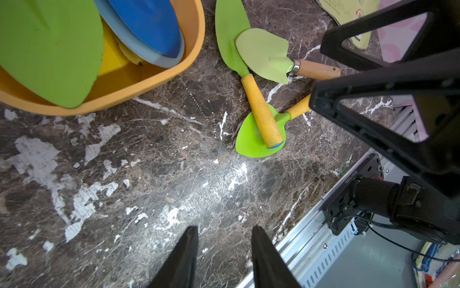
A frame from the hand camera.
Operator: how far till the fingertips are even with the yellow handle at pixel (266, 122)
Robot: About 0.144 m.
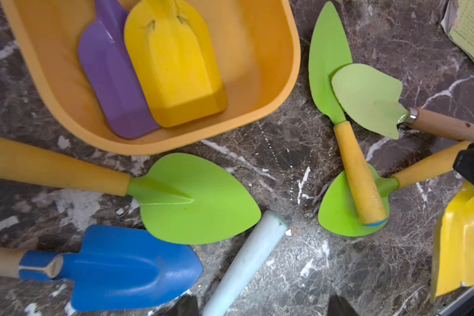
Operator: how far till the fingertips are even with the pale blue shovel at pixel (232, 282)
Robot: About 0.079 m.
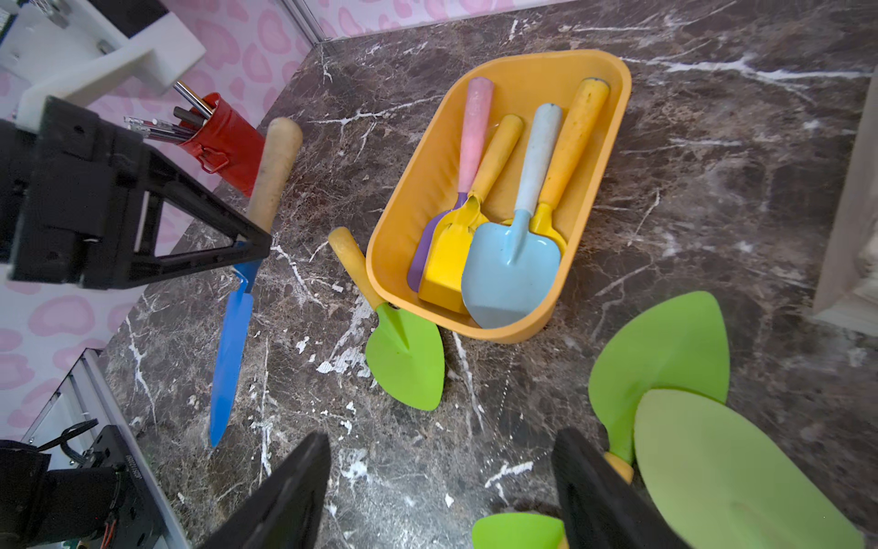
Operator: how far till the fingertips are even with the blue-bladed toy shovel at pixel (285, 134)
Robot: About 0.153 m.
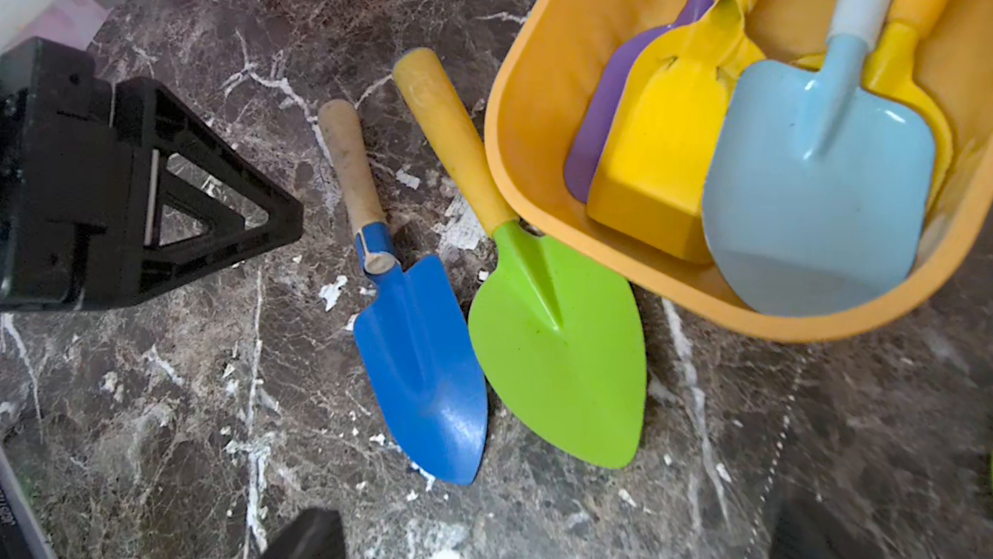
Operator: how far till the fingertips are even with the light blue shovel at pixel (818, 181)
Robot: About 0.128 m.
